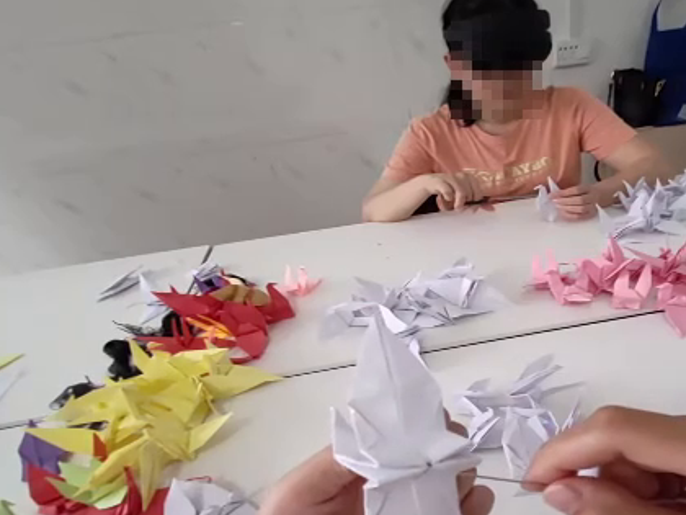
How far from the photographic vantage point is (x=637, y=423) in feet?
0.378

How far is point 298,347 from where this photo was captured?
0.664m

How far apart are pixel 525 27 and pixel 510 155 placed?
31.5 centimetres

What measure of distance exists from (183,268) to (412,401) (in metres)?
0.932

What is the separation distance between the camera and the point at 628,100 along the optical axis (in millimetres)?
1910

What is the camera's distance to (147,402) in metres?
0.571

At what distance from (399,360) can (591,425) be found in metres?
0.072

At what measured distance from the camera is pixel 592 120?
1.148m

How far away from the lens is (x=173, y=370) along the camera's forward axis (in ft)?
2.054

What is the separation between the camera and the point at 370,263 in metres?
0.956

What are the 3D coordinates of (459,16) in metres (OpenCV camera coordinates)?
(0.211, -0.532, 1.013)

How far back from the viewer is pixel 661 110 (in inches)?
72.76

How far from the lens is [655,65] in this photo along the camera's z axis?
1.844 m

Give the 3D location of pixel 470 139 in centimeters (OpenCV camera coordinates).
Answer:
(28.3, -33.4, 120.6)

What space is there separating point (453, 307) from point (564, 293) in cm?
14.5

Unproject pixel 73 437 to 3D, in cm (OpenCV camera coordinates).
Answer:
(-28.0, 25.1, 57.0)
